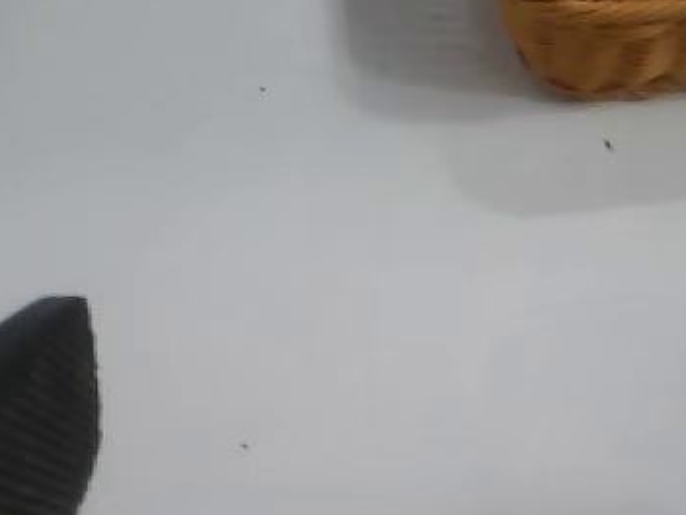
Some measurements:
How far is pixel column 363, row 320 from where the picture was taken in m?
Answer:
0.375 meters
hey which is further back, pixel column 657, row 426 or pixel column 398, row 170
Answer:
pixel column 398, row 170
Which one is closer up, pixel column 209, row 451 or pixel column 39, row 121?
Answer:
pixel column 209, row 451
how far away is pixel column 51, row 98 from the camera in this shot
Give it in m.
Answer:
0.435 meters
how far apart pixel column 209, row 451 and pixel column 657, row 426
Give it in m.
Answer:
0.154 meters
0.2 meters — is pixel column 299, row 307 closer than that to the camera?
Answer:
no
